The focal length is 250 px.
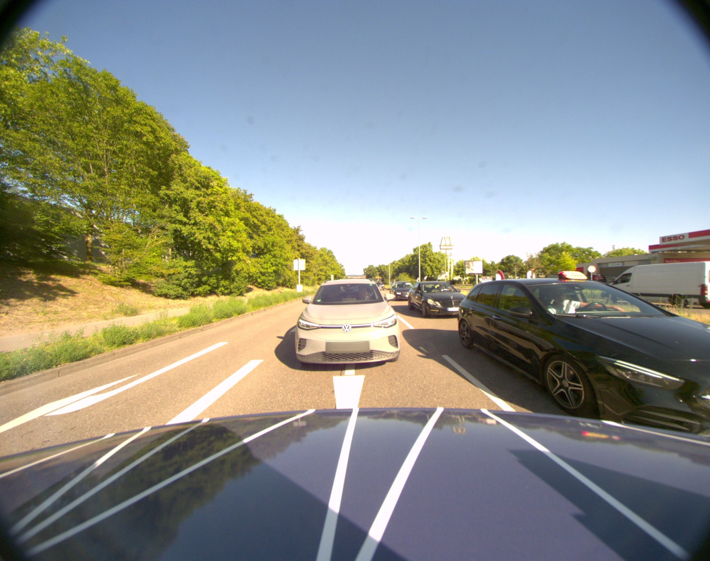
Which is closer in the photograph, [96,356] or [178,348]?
[96,356]

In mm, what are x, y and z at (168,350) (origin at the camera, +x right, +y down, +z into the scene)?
(-5088, 1821, 6737)

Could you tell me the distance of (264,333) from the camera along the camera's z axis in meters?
8.62

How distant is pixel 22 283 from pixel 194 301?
6861 mm

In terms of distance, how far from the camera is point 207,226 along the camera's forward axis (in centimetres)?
1446

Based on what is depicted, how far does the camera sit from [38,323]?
8.07 metres

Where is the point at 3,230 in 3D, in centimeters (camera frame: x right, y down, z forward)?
(-1409, -209, 995)

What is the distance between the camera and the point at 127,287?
44.6ft

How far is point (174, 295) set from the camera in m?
14.2

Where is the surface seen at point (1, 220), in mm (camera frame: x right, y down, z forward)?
(-13571, -2414, 9530)

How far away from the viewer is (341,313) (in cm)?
492

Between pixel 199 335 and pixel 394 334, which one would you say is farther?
pixel 199 335

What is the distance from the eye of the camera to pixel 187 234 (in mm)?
13563

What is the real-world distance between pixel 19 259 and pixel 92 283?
7.85 ft

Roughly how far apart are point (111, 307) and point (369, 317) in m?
12.9

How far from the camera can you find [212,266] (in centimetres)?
1607

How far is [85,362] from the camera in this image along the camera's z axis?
5.18 metres

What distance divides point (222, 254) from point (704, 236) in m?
45.4

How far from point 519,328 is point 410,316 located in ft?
26.6

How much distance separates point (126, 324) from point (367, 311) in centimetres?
984

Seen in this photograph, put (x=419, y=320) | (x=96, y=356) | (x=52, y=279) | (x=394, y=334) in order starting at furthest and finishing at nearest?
1. (x=52, y=279)
2. (x=419, y=320)
3. (x=96, y=356)
4. (x=394, y=334)

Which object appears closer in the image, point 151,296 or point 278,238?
point 151,296

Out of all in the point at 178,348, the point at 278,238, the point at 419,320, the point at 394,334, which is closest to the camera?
the point at 394,334
